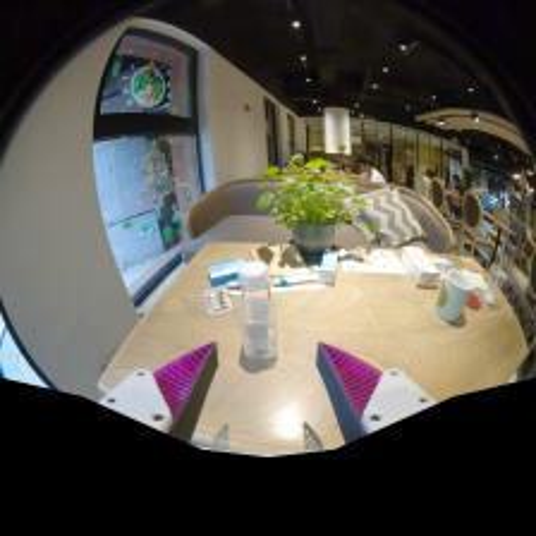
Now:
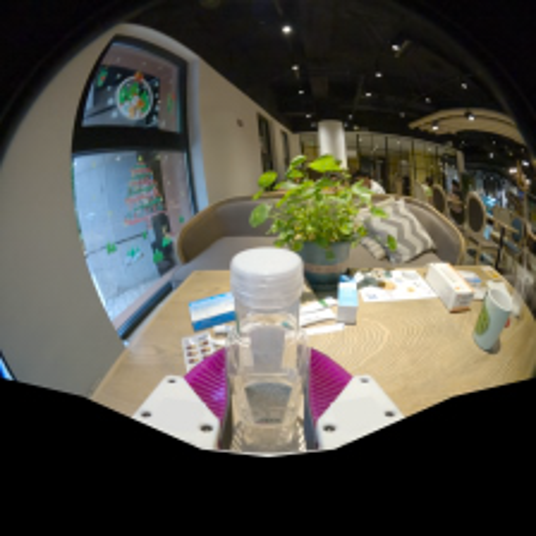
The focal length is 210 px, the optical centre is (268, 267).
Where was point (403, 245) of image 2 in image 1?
[392, 231]
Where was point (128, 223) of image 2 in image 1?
[142, 201]
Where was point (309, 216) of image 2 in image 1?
[303, 203]
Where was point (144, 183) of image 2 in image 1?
[158, 165]
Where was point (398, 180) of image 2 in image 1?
[402, 169]
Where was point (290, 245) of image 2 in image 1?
[287, 224]
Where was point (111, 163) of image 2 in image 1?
[127, 147]
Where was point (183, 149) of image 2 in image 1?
[192, 133]
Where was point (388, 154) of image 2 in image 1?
[393, 143]
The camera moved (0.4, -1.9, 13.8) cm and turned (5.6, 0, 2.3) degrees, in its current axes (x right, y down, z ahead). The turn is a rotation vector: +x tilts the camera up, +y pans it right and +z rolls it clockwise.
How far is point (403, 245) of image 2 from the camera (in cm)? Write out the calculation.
Same point in image 1: (392, 231)
Lens distortion: too large to triangulate
Depth by eye ≈ 104.3 cm
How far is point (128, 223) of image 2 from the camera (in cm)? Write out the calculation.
Same point in image 1: (142, 201)
Lens distortion: too large to triangulate
Depth by eye ≈ 96.9 cm
